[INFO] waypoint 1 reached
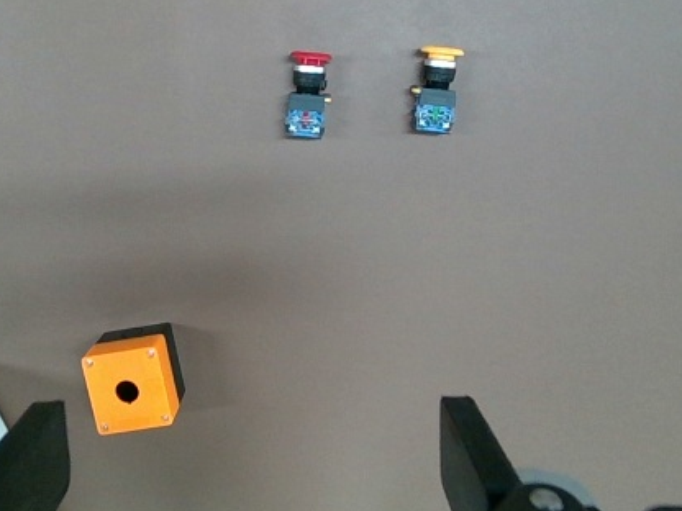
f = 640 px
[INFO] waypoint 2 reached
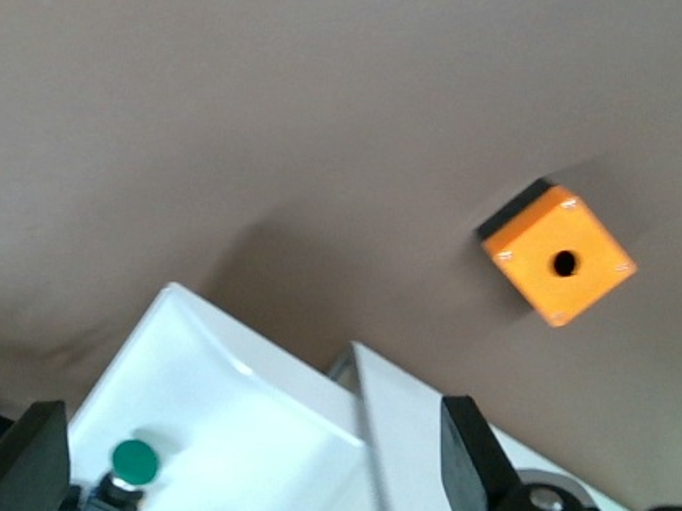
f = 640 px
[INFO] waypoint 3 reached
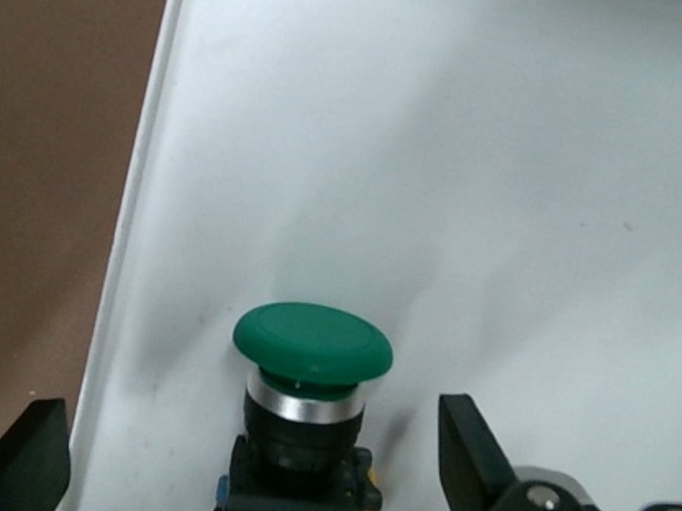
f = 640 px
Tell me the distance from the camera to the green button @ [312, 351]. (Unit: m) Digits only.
0.146
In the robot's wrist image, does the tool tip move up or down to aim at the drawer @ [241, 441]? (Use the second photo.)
down
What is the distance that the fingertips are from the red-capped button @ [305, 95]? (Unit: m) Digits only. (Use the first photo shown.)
0.432
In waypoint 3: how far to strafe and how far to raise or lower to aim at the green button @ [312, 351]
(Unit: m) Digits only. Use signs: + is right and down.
(0.014, -0.022)
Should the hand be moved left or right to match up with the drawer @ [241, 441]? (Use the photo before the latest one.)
left
